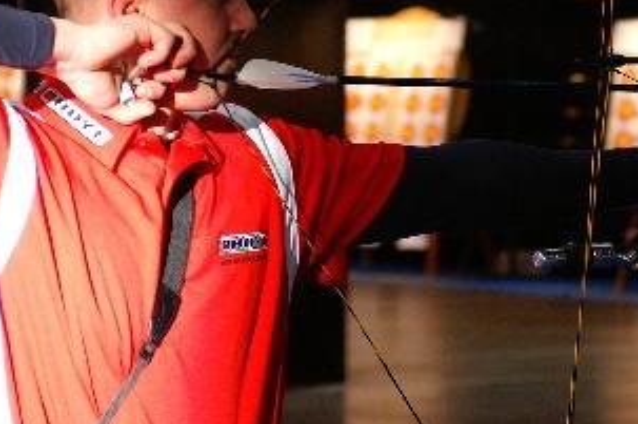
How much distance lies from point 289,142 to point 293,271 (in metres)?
0.11

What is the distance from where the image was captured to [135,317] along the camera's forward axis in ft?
6.19

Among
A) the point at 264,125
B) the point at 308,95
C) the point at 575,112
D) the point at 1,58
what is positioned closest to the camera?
the point at 1,58

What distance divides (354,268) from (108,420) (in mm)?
11262

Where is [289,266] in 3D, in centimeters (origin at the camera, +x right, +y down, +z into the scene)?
(-2, 5, 204)

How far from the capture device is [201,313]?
6.28 ft

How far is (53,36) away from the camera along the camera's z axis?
5.72ft

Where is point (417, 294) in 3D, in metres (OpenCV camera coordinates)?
(0.45, 0.38, 11.34)

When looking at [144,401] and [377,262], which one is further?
[377,262]

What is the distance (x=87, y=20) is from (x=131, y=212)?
17 centimetres

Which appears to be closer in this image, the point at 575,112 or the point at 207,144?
the point at 207,144

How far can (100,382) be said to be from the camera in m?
1.87

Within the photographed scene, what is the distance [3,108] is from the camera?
75.1 inches

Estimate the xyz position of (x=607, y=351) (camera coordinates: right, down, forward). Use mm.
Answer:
(1020, 491, 8763)

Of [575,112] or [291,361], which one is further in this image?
[575,112]

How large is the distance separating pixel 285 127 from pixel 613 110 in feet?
34.9

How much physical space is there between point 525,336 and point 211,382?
7.57 metres

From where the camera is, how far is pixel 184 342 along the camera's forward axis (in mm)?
1907

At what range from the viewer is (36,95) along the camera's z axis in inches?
79.1

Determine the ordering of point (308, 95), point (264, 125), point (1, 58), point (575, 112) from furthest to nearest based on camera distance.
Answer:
point (575, 112) > point (308, 95) > point (264, 125) > point (1, 58)

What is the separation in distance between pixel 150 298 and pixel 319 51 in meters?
5.53

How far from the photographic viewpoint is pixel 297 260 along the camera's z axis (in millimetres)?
2061

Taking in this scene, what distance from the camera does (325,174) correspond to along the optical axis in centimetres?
211
